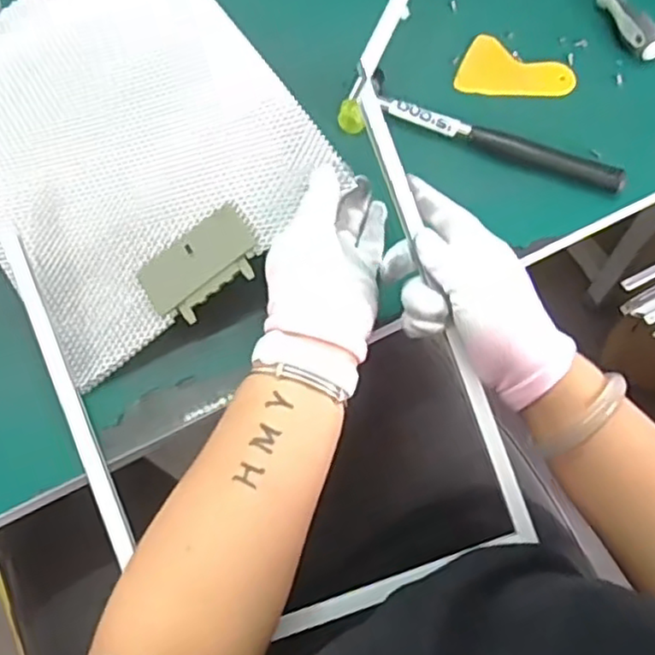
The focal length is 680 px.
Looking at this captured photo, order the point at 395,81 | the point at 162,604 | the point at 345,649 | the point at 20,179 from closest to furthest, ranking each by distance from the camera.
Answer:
the point at 345,649
the point at 162,604
the point at 20,179
the point at 395,81

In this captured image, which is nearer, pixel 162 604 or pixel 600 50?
pixel 162 604

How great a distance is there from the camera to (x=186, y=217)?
504 mm

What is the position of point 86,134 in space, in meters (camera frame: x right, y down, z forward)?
(-0.187, -0.150, 0.546)

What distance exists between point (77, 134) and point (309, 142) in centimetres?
19.1

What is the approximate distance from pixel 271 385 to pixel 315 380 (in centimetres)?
2.8

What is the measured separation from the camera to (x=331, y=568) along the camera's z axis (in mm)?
544

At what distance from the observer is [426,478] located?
565 millimetres

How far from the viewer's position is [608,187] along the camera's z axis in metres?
0.552

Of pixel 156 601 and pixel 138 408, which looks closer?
pixel 156 601

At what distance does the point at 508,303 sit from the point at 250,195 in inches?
7.80

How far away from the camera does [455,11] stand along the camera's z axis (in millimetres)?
655

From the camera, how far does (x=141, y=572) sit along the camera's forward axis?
0.366 metres

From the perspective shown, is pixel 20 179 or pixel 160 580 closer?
pixel 160 580

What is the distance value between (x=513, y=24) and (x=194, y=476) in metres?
0.516

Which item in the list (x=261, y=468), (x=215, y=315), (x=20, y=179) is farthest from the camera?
(x=20, y=179)

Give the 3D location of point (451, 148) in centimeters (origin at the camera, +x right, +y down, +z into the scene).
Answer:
(10.8, -15.5, 59.1)

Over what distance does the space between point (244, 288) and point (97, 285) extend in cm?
11.1

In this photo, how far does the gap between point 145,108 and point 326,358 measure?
0.262m

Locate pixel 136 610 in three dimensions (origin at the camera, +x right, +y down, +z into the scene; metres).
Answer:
(-0.098, 0.145, 0.352)

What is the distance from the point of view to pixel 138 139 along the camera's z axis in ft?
1.751

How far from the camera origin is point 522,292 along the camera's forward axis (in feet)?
1.439

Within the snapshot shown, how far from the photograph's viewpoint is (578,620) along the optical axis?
0.306m
